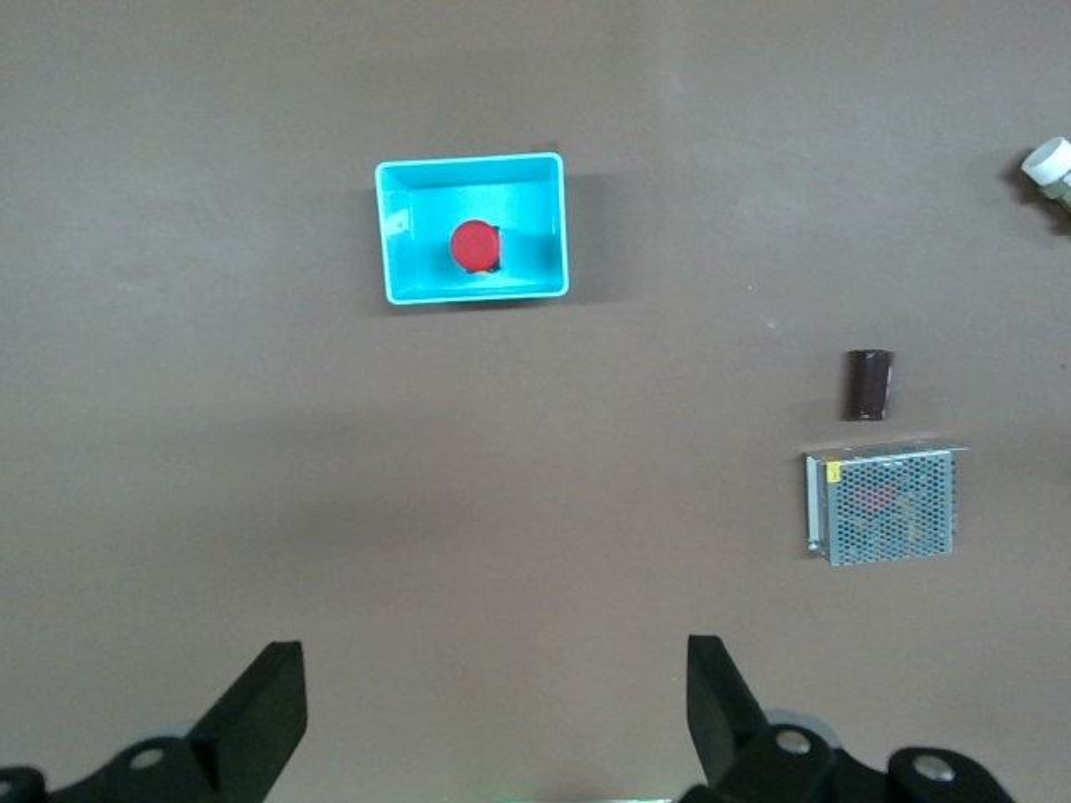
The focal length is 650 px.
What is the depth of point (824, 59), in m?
0.537
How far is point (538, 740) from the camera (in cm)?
66.1
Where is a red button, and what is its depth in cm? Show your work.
Pixel: (474, 243)
Opposite edges: (475, 219), (475, 271)
Apparent size = 271 - 219 = 52 px
Real size: about 3.8 cm
Distance from the camera = focal length * real size / apparent size = 650 * 3.8 / 52 = 47.5 cm
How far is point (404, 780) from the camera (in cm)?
67.3
